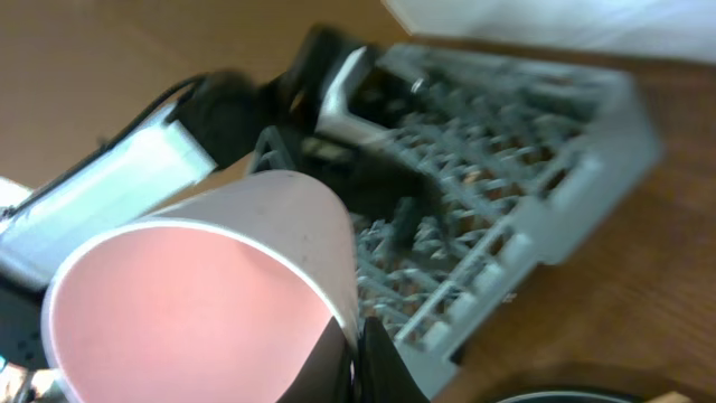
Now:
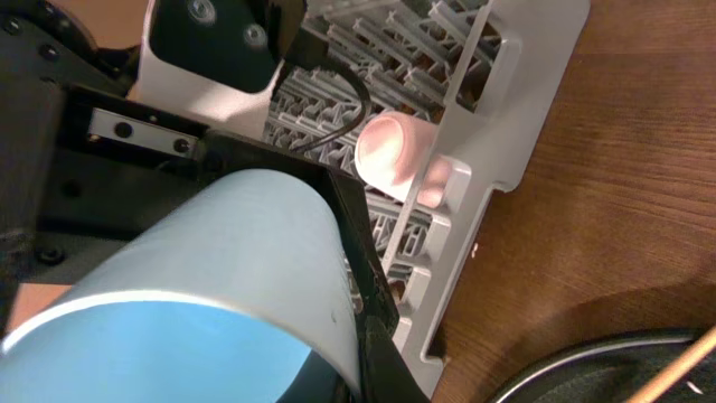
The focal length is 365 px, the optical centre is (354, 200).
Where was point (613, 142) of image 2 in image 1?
[640, 259]
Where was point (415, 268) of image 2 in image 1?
[462, 293]
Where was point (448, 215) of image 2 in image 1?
[499, 265]
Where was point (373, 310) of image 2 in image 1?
moved
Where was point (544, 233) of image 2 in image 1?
[566, 304]
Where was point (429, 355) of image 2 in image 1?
[449, 360]
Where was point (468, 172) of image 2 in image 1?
[524, 241]
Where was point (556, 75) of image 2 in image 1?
[616, 195]
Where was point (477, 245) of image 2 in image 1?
[513, 295]
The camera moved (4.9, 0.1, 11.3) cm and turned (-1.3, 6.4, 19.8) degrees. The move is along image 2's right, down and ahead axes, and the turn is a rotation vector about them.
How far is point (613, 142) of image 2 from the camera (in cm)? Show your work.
In image 1: (640, 259)
Lens distortion: small
Corrected for the turn = (640, 259) rotated by (1.3, -6.4, -19.8) degrees = (581, 161)
Shift in x = 581 - 613 = -32 px
Pixels from centre = 581 - 354 = 227 px
Depth = (focal length × move right - pixels from centre × move ahead) / shift = (365 × 4.9 - 227 × 11.3) / (-32) = (1788.5 - 2565.1) / (-32) = -776.6 / (-32) = 24.3 cm
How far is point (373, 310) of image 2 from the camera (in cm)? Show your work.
In image 1: it moved, so can't triangulate
Estimated depth ≈ 11.7 cm
